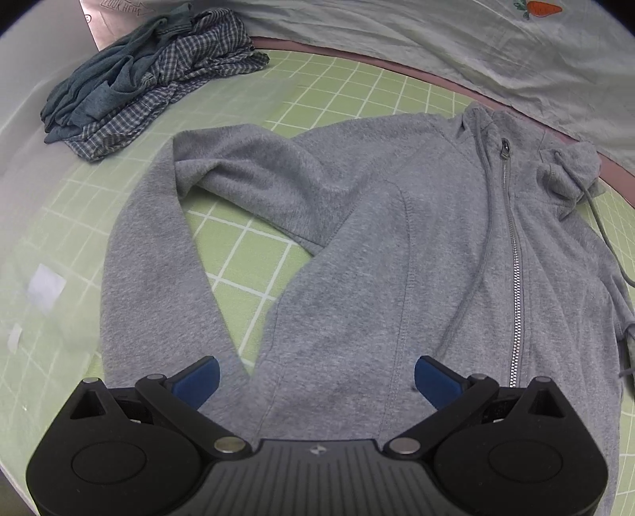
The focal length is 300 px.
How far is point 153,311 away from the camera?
0.616 feet

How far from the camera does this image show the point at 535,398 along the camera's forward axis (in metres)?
0.070

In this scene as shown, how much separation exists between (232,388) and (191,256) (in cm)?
10.1

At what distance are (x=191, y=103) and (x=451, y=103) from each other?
35.9cm

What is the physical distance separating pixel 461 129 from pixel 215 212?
0.913 ft

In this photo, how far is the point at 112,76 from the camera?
0.259m

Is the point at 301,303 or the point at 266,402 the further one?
the point at 301,303

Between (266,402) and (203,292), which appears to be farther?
(203,292)

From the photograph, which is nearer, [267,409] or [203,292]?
[267,409]

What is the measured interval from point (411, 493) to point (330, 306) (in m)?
0.139

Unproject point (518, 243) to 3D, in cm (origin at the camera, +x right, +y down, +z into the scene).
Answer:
(17.9, -4.1, 21.8)

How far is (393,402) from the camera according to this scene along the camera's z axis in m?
0.167

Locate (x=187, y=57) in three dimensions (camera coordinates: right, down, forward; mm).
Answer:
(-194, -349, 311)

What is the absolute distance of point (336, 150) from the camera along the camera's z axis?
25.6cm

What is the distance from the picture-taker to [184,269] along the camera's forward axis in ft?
0.669

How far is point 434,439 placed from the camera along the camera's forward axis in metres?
0.061

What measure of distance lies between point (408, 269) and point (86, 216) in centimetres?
30.7

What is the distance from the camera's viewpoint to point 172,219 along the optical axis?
0.673 feet

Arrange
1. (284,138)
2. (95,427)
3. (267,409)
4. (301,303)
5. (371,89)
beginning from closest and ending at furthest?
(95,427) → (267,409) → (301,303) → (284,138) → (371,89)

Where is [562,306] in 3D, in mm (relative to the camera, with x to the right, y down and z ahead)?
(217, 14, 195)

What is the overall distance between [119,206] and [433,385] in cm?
29.4

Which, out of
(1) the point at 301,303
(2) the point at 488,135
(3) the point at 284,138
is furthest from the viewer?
(2) the point at 488,135

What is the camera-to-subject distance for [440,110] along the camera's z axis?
1.039 ft
